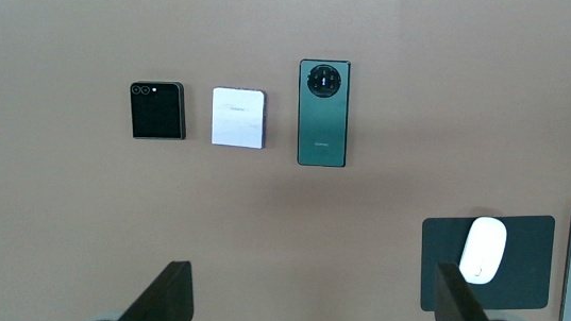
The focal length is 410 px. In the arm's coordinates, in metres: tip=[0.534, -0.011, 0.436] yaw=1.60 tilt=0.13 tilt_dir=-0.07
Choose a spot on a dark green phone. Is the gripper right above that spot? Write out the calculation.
Dark green phone: pixel (323, 79)
Where the gripper would land: (336, 93)
Error right in the picture ≈ -0.017 m
Error up in the picture ≈ 0.022 m
Picture right, in the arm's axes = (cos(yaw), sin(yaw)) = (cos(1.60), sin(1.60)) = (-0.029, 1.000)
Picture up, in the arm's axes = (-sin(yaw), cos(yaw)) = (-1.000, -0.029)
Move = error right × picture right + error up × picture up = -0.017 × (-0.029, 1.000) + 0.022 × (-1.000, -0.029) = (-0.022, -0.018) m
Goal = tip + move = (0.534, -0.011) + (-0.022, -0.018) = (0.512, -0.029) m
Length of the move = √((-0.022)² + (-0.018)²) = 0.028 m
Lined up (within 0.02 m)? 0.028 ≥ 0.02, so no
